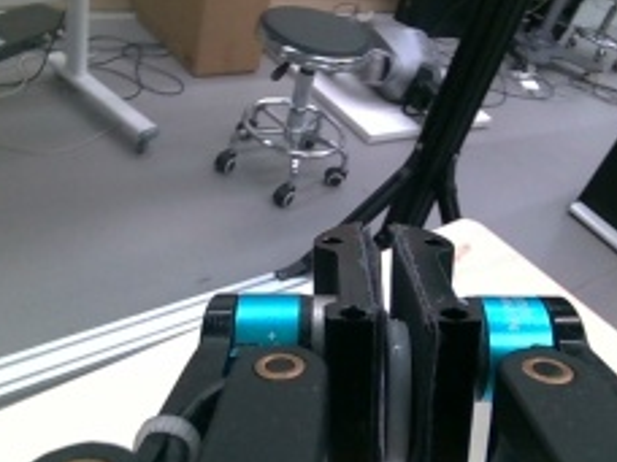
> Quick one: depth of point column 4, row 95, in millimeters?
1769 mm
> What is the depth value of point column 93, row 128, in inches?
69.2 in
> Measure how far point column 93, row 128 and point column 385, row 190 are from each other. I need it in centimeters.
89.7 cm
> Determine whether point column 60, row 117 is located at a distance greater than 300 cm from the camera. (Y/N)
N
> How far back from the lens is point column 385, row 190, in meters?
1.477 m
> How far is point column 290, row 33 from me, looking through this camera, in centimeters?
150.3 cm
